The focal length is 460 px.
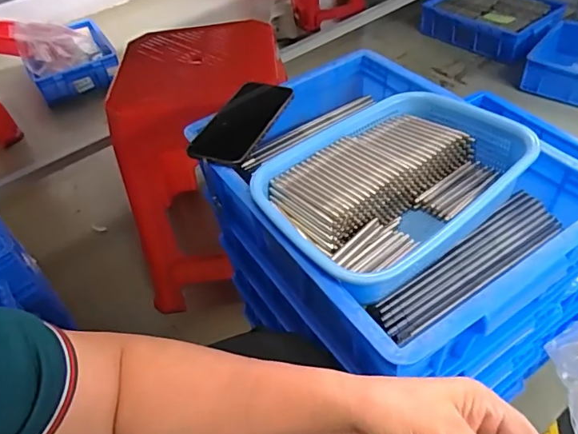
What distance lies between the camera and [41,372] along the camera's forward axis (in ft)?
0.926

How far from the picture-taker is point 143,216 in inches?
33.84

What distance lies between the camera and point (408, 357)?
35.6 cm

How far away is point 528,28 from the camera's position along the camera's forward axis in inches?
61.99

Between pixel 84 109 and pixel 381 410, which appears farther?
pixel 84 109

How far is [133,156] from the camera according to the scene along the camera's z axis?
777 millimetres

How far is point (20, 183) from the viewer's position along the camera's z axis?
1.140 meters

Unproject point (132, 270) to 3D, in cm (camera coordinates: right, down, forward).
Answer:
(-36.5, 12.5, 108.4)

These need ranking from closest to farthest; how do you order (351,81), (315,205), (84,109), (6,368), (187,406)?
(6,368), (187,406), (315,205), (351,81), (84,109)

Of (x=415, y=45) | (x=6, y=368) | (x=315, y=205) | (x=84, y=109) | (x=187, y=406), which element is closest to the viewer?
(x=6, y=368)

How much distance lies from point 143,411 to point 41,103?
1452 mm

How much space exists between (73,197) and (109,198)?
12.8 cm

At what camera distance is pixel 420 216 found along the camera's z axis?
537 millimetres

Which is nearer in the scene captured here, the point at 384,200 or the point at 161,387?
the point at 161,387

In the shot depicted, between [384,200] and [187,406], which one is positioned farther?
[384,200]

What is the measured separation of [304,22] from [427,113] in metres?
1.447

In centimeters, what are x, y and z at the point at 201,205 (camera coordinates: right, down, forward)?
(-22.3, -2.8, 119.2)

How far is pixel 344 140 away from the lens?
564 millimetres

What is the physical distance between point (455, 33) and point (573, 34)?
388 millimetres

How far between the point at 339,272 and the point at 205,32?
642 mm

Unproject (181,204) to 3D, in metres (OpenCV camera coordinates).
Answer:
(-0.277, -0.033, 1.205)

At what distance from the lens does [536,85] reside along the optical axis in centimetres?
141.6

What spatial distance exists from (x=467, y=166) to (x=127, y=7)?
2037 mm
